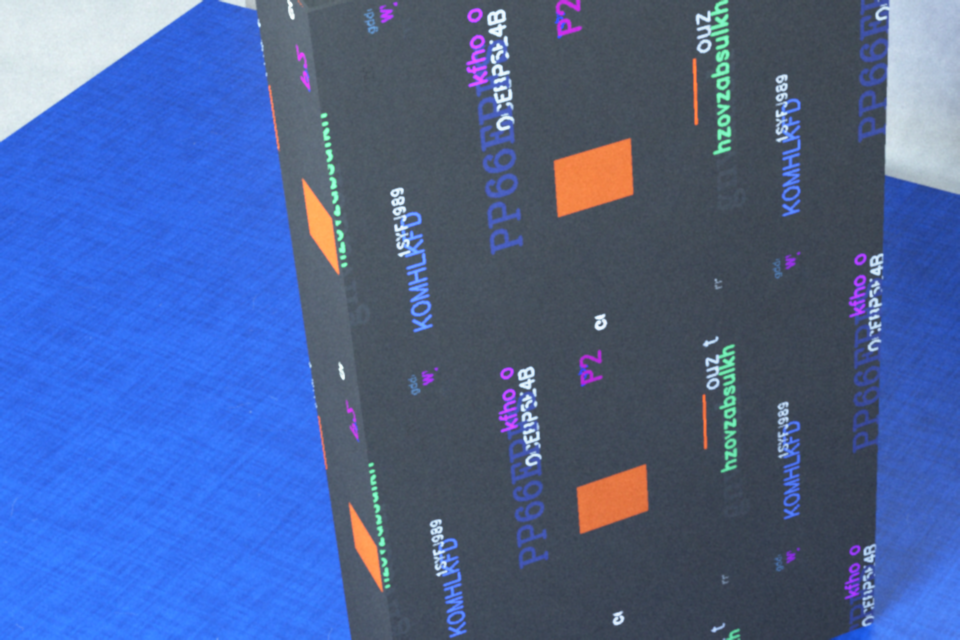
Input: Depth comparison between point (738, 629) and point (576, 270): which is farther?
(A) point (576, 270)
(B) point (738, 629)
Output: B
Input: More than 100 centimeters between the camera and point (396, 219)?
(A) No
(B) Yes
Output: A
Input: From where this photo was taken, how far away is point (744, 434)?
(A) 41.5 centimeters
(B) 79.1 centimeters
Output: B
